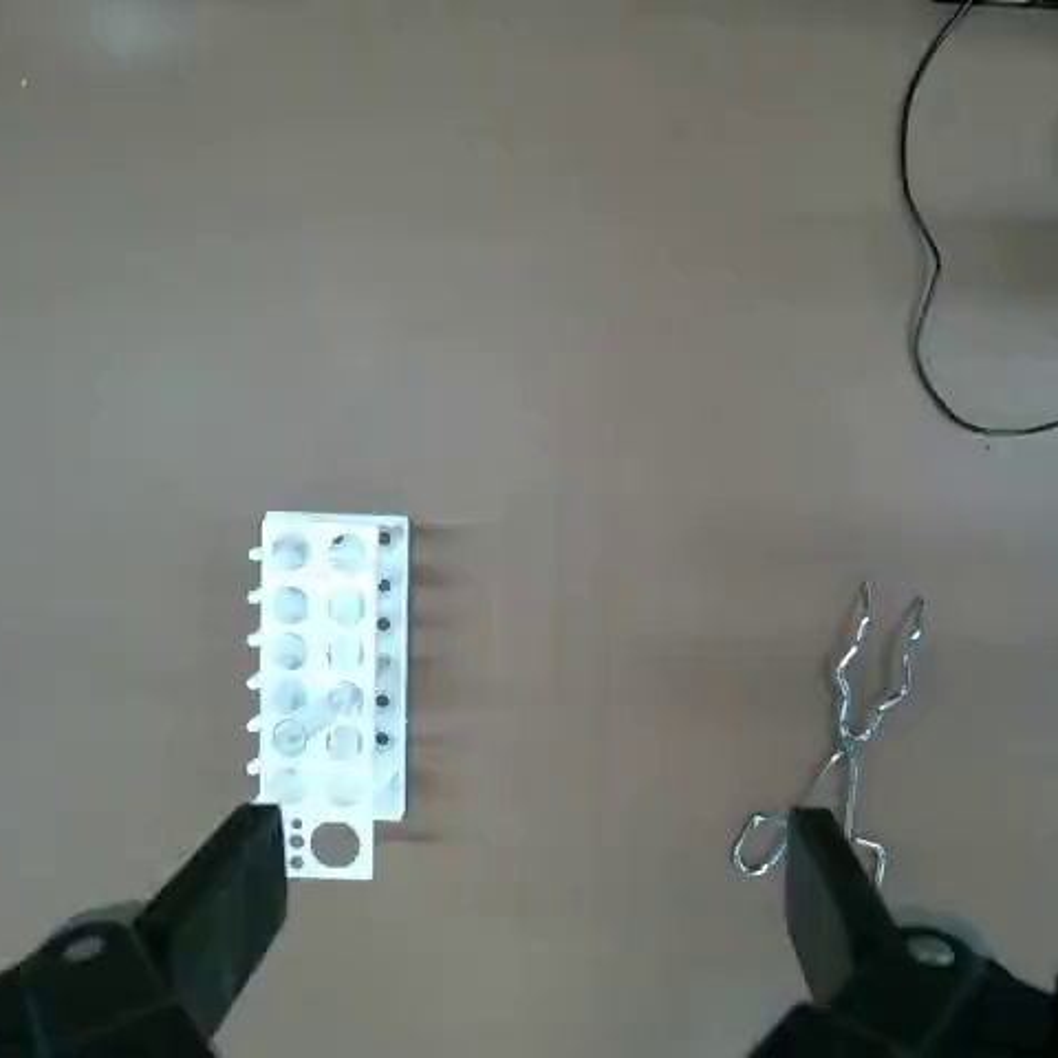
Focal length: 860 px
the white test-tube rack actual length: 8.9 inches
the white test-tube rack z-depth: 20.4 inches
